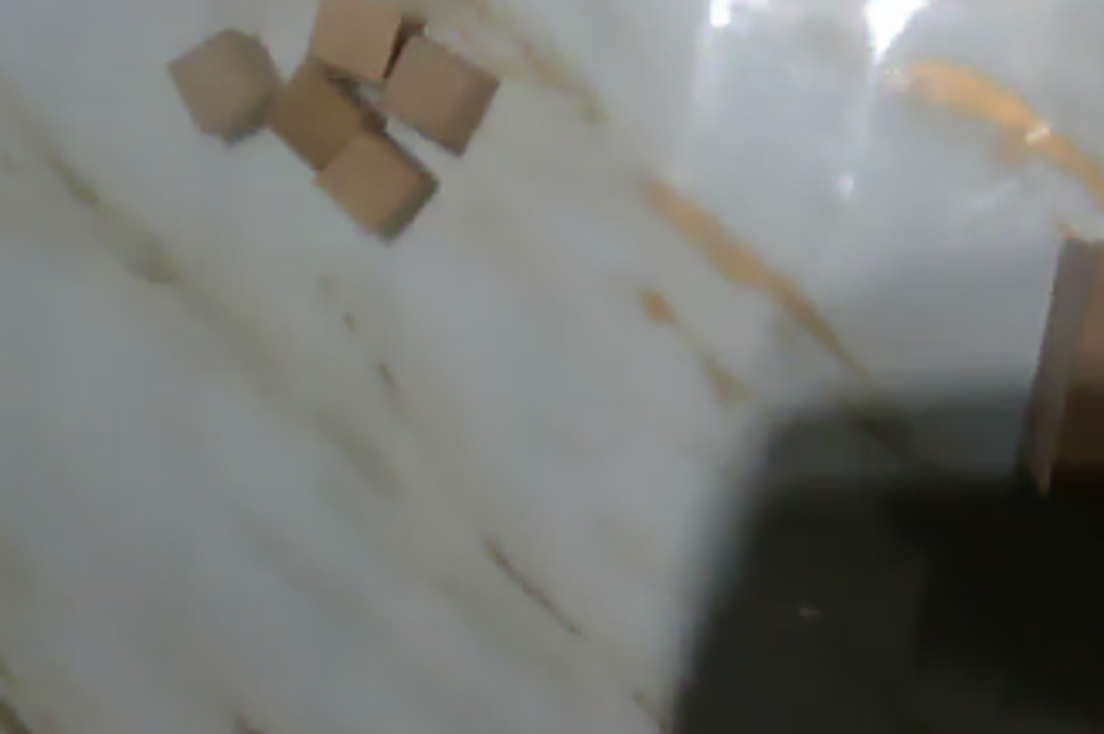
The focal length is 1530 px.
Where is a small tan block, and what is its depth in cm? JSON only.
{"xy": [222, 73], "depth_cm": 38.4}
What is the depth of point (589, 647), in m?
0.433
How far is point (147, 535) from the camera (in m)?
0.432
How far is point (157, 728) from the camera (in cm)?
44.8
